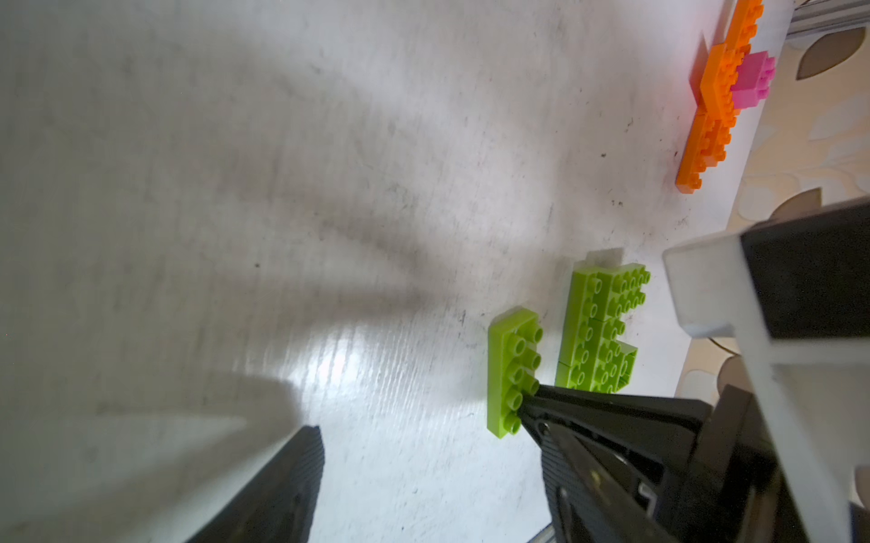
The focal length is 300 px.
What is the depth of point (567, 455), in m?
0.079
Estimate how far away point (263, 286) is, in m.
0.085
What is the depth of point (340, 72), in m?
0.086
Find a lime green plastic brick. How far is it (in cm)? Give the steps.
Pixel: (514, 332)
Edges: (514, 433), (515, 311)
Span in the image = sqrt((515 - 514)**2 + (433 - 311)**2) = 122 px
Actual span ~ 6.3 cm
Depth = focal length * actual span / span in the image = 300 * 6.3 / 122 = 15.5 cm
